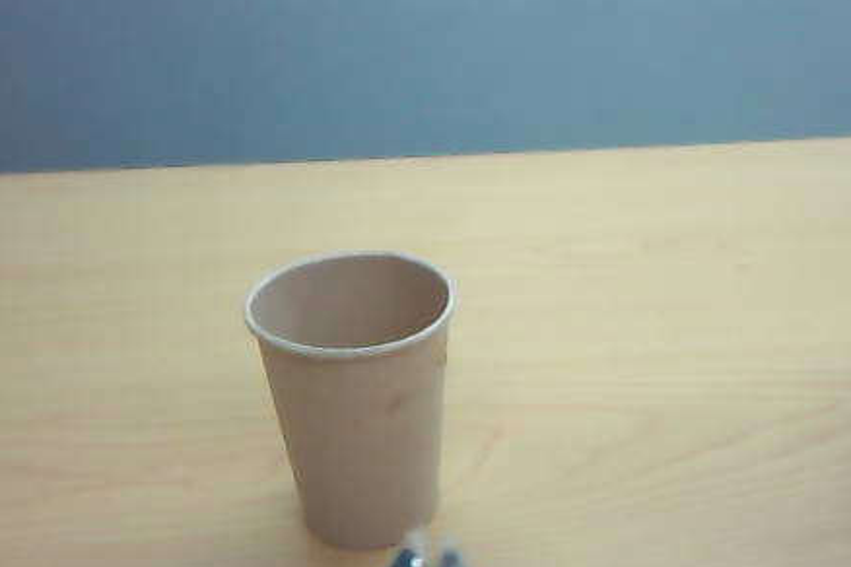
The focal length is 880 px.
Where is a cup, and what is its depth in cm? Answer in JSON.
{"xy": [348, 325], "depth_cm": 35.1}
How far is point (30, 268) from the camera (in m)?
0.546
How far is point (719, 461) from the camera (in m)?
0.372
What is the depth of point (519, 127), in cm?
73.1
